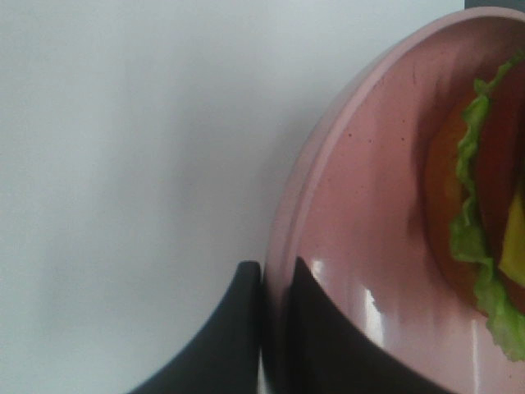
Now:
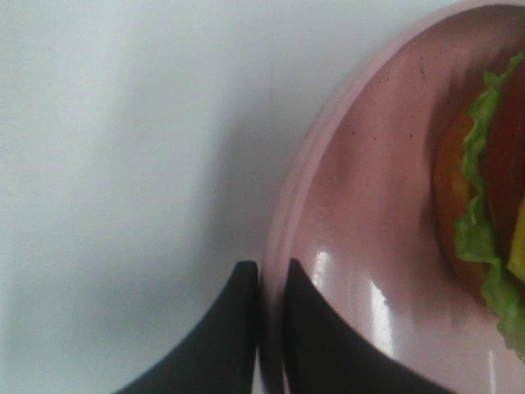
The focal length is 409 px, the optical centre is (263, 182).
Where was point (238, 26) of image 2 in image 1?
[98, 43]
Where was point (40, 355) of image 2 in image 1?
out of view
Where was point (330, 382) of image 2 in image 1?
on the gripper
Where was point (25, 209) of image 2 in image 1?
out of view
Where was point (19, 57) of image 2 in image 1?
out of view
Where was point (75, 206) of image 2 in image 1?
out of view
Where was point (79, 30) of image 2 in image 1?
out of view
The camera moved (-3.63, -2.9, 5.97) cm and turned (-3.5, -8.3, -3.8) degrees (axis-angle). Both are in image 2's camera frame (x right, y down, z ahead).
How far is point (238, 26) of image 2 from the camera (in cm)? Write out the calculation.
Match in image 1: (98, 43)
Lens distortion: small
With the camera's turn undone = (98, 43) rotated by (3.5, 8.3, 3.8) degrees = (171, 13)
Parallax in x = 171 - 238 = -67 px
Pixels from centre = 171 - 263 = -92 px
Depth = (focal length * move right - pixels from centre * move ahead) / parallax = (409 * (-3.63) - (-92) * 5.97) / (-67) = (-1484.67 - (-549.24)) / (-67) = -935.43 / (-67) = 14.0 cm
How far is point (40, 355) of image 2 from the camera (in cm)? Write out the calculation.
Match in image 1: out of view, so can't triangulate
Depth ~ 12.8 cm
